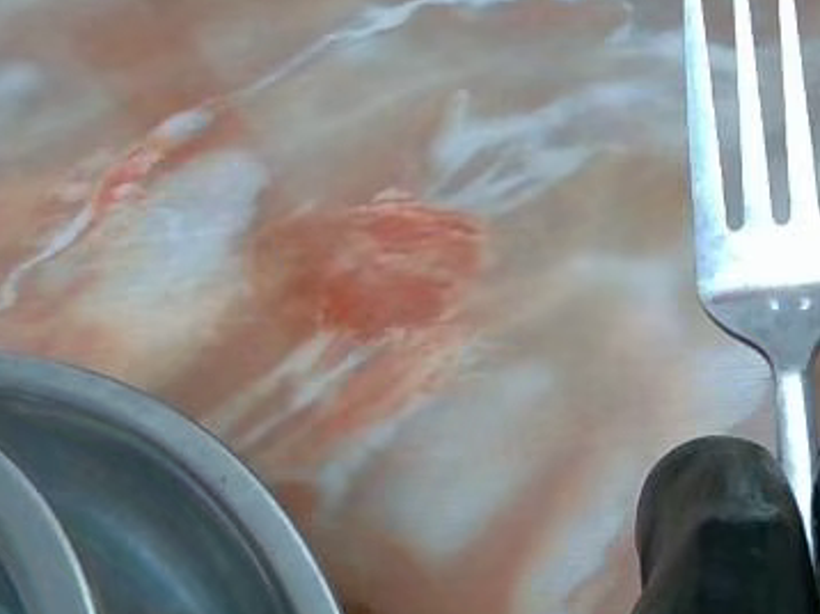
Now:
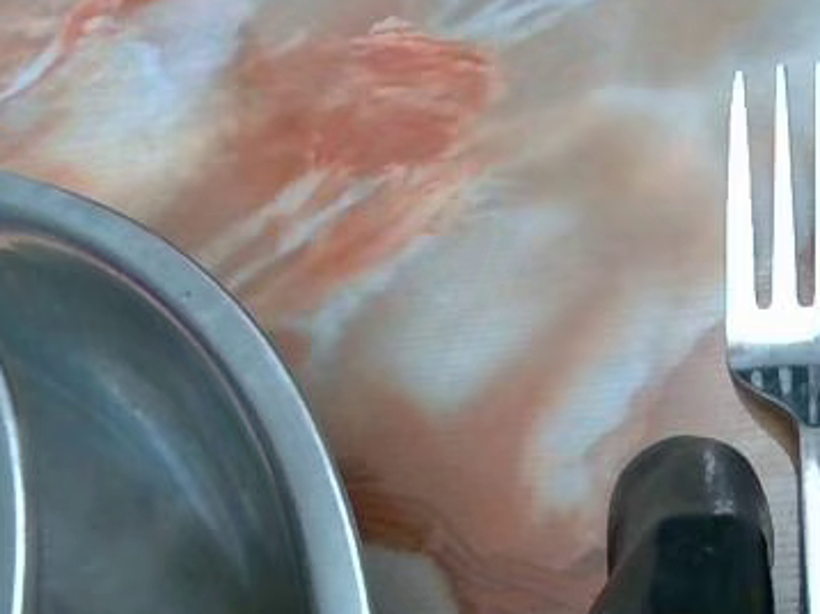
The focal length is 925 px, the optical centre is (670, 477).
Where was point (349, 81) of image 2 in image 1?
[353, 247]
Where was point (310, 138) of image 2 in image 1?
[319, 301]
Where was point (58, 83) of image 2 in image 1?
[90, 246]
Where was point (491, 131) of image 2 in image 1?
[481, 297]
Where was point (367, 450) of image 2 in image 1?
[371, 596]
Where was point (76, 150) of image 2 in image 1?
[107, 310]
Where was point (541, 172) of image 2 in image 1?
[526, 336]
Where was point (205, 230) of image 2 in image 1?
[227, 386]
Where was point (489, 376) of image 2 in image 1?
[480, 527]
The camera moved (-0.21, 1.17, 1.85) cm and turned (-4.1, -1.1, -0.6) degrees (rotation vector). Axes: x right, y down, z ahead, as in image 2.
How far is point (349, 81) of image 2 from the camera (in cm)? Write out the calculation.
Match in image 1: (353, 247)
Lens distortion: small
Corrected for the turn = (353, 247) rotated by (4.1, 1.1, 0.6) degrees = (369, 174)
Parallax in y = 174 − 81 = 93 px
Pixels from centre = 174 − 477 = -303 px
Depth = (focal length × move down − pixels from centre × move ahead) ÷ parallax = (925 × 1.17 − (-303) × 1.85) ÷ 93 = (1082.25 − (-560.55)) ÷ 93 = 1642.8 ÷ 93 = 17.7 cm
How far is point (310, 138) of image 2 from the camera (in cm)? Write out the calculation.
Match in image 1: (319, 301)
Lens distortion: small
Corrected for the turn = (319, 301) rotated by (4.1, 1.1, 0.6) degrees = (336, 229)
Parallax in y = 229 − 138 = 91 px
Pixels from centre = 229 − 477 = -248 px
Depth = (focal length × move down − pixels from centre × move ahead) ÷ parallax = (925 × 1.17 − (-248) × 1.85) ÷ 91 = (1082.25 − (-458.8)) ÷ 91 = 1541.05 ÷ 91 = 16.9 cm
